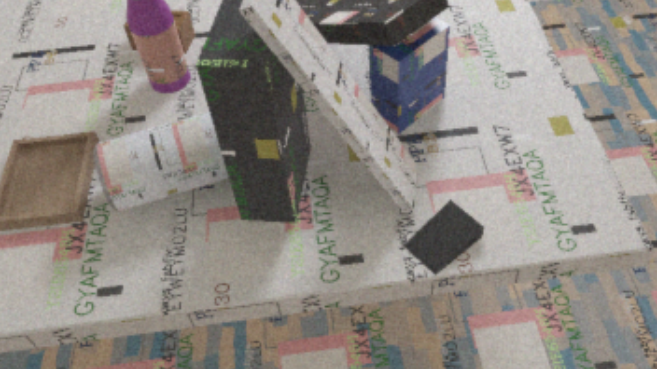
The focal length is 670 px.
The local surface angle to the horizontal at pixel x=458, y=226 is 15°.
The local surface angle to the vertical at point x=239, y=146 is 0°.
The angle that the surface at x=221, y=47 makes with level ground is 0°.
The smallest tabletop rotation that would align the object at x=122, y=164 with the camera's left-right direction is 19°.
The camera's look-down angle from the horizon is 51°.
